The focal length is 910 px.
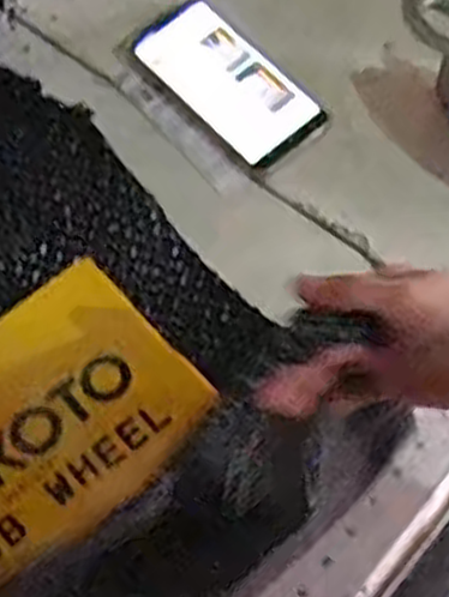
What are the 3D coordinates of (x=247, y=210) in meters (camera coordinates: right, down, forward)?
(0.018, -0.065, 0.698)

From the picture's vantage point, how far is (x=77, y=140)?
687 mm

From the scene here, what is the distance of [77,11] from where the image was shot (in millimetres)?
795

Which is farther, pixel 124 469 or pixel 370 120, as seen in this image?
pixel 370 120

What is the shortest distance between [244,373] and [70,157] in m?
0.205

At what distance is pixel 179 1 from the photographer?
78.1cm

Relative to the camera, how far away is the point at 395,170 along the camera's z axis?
0.700 m

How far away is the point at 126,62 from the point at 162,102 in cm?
4.9

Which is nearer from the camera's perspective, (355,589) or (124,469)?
(124,469)

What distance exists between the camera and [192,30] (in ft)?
2.483

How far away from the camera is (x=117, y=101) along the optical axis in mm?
744

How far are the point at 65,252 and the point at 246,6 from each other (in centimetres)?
27.3

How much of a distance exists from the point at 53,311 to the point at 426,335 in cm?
23.7

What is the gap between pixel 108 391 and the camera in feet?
1.701

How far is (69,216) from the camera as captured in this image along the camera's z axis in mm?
670

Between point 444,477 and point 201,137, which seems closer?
point 444,477

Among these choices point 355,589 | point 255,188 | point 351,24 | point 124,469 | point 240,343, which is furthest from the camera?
point 351,24

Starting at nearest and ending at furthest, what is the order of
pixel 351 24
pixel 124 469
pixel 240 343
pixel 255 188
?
1. pixel 124 469
2. pixel 240 343
3. pixel 255 188
4. pixel 351 24

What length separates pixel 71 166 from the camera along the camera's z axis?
681 mm

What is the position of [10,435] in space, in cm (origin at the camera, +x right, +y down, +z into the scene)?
(-11.9, 7.7, 51.1)

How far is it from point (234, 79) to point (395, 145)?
13.6 cm

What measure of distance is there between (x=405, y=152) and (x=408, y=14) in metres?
0.132

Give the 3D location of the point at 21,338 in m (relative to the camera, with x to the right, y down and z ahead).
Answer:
(-0.118, 0.024, 0.539)
